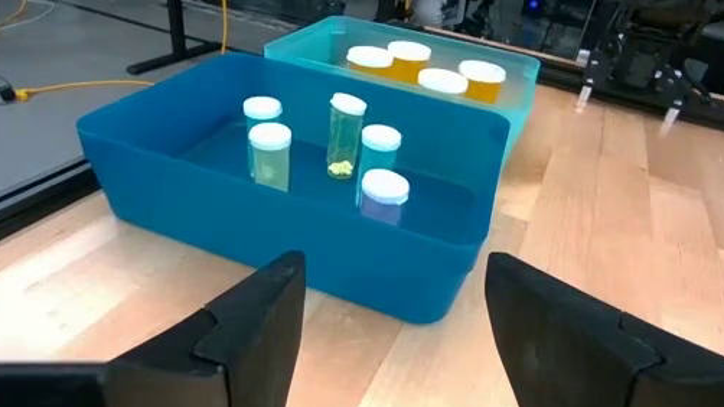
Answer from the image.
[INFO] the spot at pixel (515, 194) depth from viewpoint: 0.402 metres.
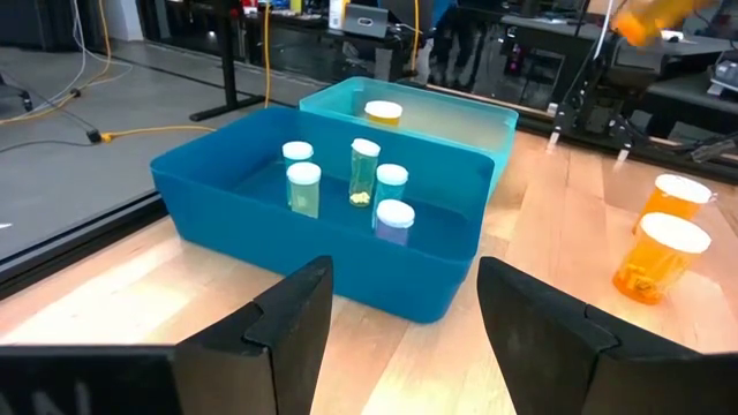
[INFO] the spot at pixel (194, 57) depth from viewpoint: 3.241 metres.
